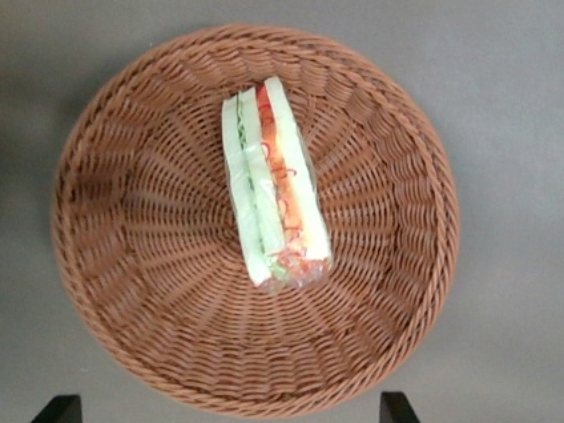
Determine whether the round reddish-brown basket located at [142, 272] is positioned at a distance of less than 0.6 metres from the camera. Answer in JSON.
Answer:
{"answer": true}
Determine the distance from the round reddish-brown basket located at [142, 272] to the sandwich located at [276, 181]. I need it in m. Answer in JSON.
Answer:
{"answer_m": 0.176}
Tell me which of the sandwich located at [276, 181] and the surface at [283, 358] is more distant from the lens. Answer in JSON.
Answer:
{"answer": "surface at [283, 358]"}
